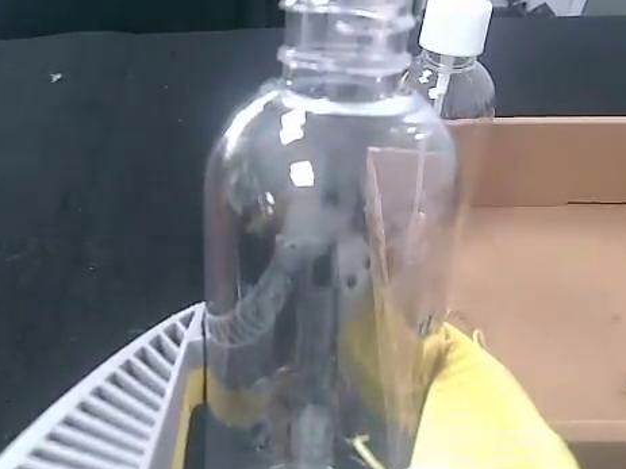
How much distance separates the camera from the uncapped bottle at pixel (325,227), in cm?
The distance from the camera to the uncapped bottle at pixel (325,227) is 9.2 cm.

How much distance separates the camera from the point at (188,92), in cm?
The distance from the camera to the point at (188,92) is 38.4 cm.

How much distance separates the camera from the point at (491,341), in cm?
The distance from the camera to the point at (491,341) is 26.8 cm.

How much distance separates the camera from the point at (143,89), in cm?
The distance from the camera to the point at (143,89) is 38.5 cm.

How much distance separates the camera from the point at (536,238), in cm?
The distance from the camera to the point at (536,238) is 30.7 cm.

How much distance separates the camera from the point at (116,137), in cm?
The distance from the camera to the point at (116,137) is 35.3 cm.

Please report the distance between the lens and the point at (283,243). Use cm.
Measured from the camera, the point at (283,243) is 9.4 cm away.

